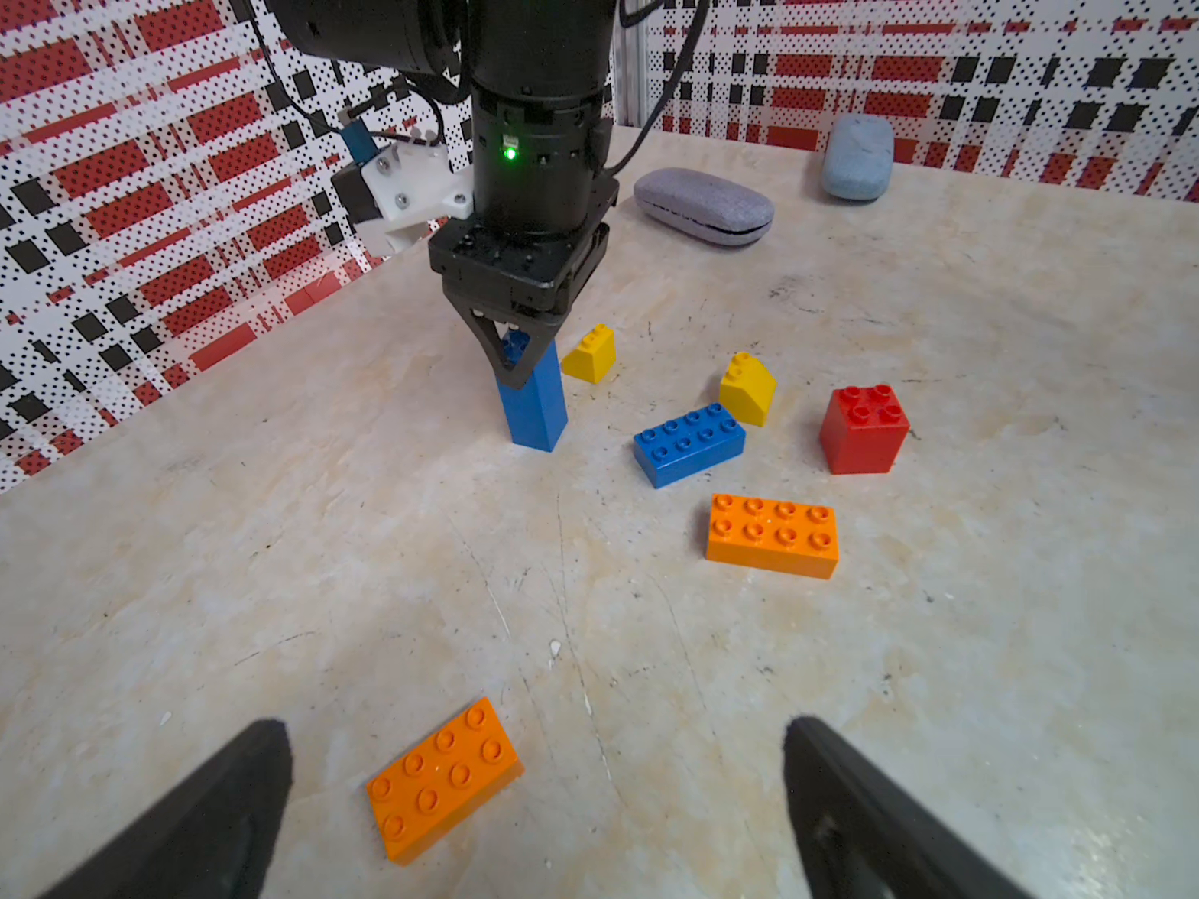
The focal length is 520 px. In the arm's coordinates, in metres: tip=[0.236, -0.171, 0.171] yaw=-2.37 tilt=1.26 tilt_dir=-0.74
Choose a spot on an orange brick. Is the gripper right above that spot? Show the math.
Orange brick: pixel (443, 777)
Going straight down, the gripper lands at: (599, 883)
Offset right in the image ≈ -0.064 m
Offset up in the image ≈ 0.033 m
Image right, in the arm's axes = (cos(yaw), sin(yaw)) = (cos(-2.37), sin(-2.37)) = (-0.717, -0.697)
Image up, in the arm's axes = (-sin(yaw), cos(yaw)) = (0.697, -0.717)
Move = offset right × image right + offset up × image up = -0.064 × (-0.717, -0.697) + 0.033 × (0.697, -0.717) = (0.069, 0.021) m
New position = tip + move = (0.236, -0.171) + (0.069, 0.021) = (0.305, -0.150) m
Length of the move = √(0.069² + 0.021²) = 0.072 m
Lined up (within 0.02 m)? 0.072 ≥ 0.02, so no
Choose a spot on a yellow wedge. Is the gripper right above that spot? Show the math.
Yellow wedge: pixel (590, 355)
Going straight down, the gripper lands at: (599, 883)
Offset right in the image ≈ 0.023 m
Offset up in the image ≈ 0.293 m
Image right, in the arm's axes = (cos(yaw), sin(yaw)) = (cos(-2.37), sin(-2.37)) = (-0.717, -0.697)
Image up, in the arm's axes = (-sin(yaw), cos(yaw)) = (0.697, -0.717)
Move = offset right × image right + offset up × image up = 0.023 × (-0.717, -0.697) + 0.293 × (0.697, -0.717) = (0.188, -0.226) m
New position = tip + move = (0.236, -0.171) + (0.188, -0.226) = (0.424, -0.397) m
Length of the move = √(0.188² + (-0.226)²) = 0.294 m
Lined up (within 0.02 m)? 0.294 ≥ 0.02, so no
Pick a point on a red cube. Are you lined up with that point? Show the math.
Red cube: pixel (863, 430)
Going straight down, the gripper lands at: (599, 883)
Offset right in the image ≈ 0.168 m
Offset up in the image ≈ 0.183 m
Image right, in the arm's axes = (cos(yaw), sin(yaw)) = (cos(-2.37), sin(-2.37)) = (-0.717, -0.697)
Image up, in the arm's axes = (-sin(yaw), cos(yaw)) = (0.697, -0.717)
Move = offset right × image right + offset up × image up = 0.168 × (-0.717, -0.697) + 0.183 × (0.697, -0.717) = (0.007, -0.248) m
New position = tip + move = (0.236, -0.171) + (0.007, -0.248) = (0.243, -0.419) m
Length of the move = √(0.007² + (-0.248)²) = 0.248 m
Lined up (within 0.02 m)? 0.248 ≥ 0.02, so no
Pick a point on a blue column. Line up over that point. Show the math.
Blue column: pixel (539, 412)
Going straight down, the gripper lands at: (599, 883)
Offset right in the image ≈ -0.015 m
Offset up in the image ≈ 0.228 m
Image right, in the arm's axes = (cos(yaw), sin(yaw)) = (cos(-2.37), sin(-2.37)) = (-0.717, -0.697)
Image up, in the arm's axes = (-sin(yaw), cos(yaw)) = (0.697, -0.717)
Move = offset right × image right + offset up × image up = -0.015 × (-0.717, -0.697) + 0.228 × (0.697, -0.717) = (0.170, -0.153) m
New position = tip + move = (0.236, -0.171) + (0.170, -0.153) = (0.406, -0.324) m
Length of the move = √(0.170² + (-0.153)²) = 0.229 m
Already lined up (within 0.02 m)? 0.229 ≥ 0.02, so no
